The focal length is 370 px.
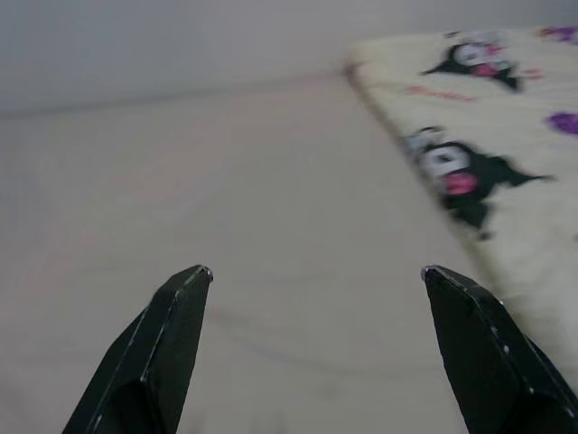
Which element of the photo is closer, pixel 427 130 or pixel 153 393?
pixel 153 393

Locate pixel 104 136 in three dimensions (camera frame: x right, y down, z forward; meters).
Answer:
(-0.418, -0.180, 0.821)

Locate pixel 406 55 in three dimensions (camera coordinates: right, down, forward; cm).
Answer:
(27.7, -39.0, 88.5)

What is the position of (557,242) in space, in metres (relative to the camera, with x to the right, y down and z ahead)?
(0.353, 0.033, 0.488)

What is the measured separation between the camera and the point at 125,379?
0.066m

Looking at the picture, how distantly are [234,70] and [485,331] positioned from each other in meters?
0.935

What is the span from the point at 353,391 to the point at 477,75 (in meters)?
0.756

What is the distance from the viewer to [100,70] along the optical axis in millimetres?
853

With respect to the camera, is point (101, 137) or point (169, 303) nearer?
point (169, 303)

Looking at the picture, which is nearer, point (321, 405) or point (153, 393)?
point (153, 393)

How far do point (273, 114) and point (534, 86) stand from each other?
57.3cm

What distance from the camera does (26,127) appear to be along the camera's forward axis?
0.862 meters

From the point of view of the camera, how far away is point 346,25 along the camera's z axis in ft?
2.927

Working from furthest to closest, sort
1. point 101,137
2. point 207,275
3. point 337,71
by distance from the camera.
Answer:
point 337,71 → point 101,137 → point 207,275

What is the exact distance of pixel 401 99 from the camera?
792 millimetres

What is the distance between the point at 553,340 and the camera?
0.400 meters

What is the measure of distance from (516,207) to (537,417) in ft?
1.820

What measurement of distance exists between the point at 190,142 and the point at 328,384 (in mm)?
572

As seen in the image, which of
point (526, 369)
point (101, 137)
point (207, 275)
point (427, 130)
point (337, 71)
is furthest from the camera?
point (337, 71)

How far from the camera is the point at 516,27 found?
3.117 feet

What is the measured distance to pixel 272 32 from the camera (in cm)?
86.5

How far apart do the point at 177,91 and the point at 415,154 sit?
0.599 meters

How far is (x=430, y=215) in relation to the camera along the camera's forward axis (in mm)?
592
